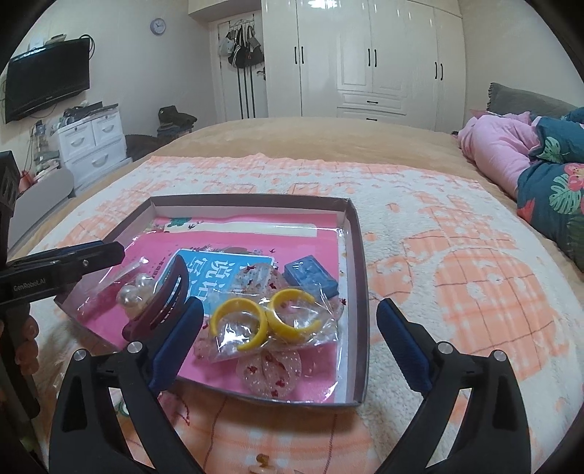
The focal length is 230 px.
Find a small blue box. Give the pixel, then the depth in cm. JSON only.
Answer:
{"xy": [310, 275], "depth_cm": 18.1}

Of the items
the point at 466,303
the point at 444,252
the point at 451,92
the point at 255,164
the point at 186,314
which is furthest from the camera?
the point at 451,92

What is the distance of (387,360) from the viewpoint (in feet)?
0.445

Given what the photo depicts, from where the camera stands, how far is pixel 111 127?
1042 millimetres

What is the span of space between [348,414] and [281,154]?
0.570 meters

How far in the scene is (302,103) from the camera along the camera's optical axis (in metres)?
2.169

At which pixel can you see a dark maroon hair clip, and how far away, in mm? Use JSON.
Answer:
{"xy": [171, 287], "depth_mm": 175}

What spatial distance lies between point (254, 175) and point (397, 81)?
2417mm

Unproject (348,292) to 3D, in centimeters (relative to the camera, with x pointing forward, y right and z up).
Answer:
(19.1, 5.2, -4.7)

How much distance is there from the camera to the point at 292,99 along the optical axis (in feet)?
7.102

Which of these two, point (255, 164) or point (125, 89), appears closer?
point (255, 164)

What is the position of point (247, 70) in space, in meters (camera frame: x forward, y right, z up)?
(2.394, -0.574, 2.314)

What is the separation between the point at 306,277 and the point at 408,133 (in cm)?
120.7

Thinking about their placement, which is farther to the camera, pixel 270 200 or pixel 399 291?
pixel 270 200

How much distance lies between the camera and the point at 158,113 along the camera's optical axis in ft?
5.899

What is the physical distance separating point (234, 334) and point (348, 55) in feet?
8.714

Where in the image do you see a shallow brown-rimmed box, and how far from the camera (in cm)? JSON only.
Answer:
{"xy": [356, 233], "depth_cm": 21.2}

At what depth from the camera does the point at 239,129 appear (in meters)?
1.023

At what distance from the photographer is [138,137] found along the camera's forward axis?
1326 mm

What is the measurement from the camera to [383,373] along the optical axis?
0.420ft
